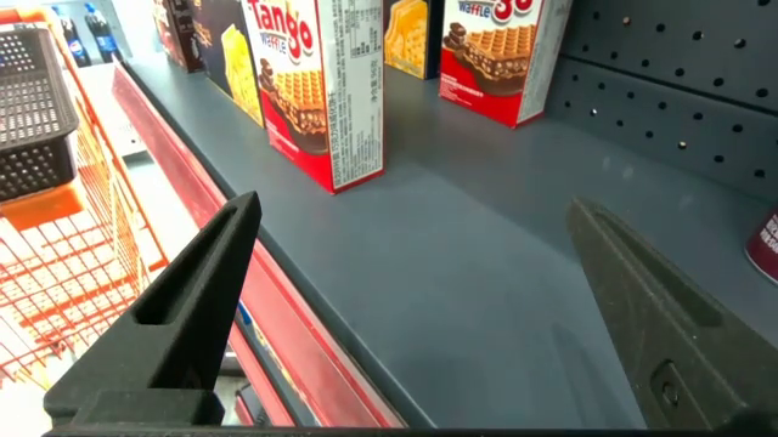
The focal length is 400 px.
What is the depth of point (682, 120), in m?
0.29
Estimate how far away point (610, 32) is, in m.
0.30
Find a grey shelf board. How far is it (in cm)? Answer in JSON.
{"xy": [428, 259], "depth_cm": 23.1}
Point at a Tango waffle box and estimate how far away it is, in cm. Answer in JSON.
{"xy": [503, 32], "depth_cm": 32.3}
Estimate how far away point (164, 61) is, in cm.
48.8
